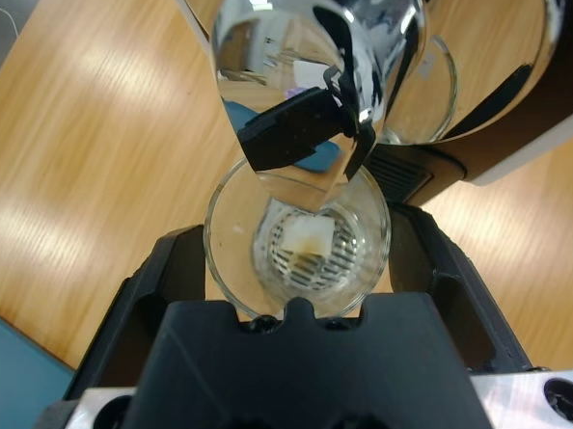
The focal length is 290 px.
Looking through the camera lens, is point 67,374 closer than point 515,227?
No

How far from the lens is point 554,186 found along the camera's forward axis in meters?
0.189

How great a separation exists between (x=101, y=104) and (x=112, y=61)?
4.1cm

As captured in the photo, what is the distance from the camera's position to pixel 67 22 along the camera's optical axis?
28.9cm

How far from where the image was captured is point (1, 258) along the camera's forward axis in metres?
0.256

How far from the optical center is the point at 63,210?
25.3 cm

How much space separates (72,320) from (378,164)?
265 mm

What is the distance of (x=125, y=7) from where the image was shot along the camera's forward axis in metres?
0.279

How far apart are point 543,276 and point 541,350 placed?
4.9 centimetres

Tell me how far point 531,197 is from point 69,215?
35.7 cm

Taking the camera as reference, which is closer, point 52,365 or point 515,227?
point 515,227

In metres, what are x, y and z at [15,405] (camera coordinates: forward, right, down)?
(0.228, -0.227, 0.159)

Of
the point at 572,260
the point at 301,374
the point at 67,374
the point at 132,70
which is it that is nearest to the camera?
the point at 301,374

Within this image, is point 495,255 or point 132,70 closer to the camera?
point 495,255

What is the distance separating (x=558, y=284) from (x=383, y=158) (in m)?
0.179

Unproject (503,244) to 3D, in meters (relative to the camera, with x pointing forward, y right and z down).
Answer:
(0.188, 0.148, 0.020)

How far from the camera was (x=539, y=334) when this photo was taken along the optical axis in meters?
0.173

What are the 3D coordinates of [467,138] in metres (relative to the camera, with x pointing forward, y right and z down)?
(0.069, 0.044, -0.018)

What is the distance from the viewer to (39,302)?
0.242 m

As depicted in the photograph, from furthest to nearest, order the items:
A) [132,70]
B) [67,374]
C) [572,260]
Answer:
1. [132,70]
2. [67,374]
3. [572,260]

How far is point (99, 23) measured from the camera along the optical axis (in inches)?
11.06

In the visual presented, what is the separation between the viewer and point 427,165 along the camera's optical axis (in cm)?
9.1
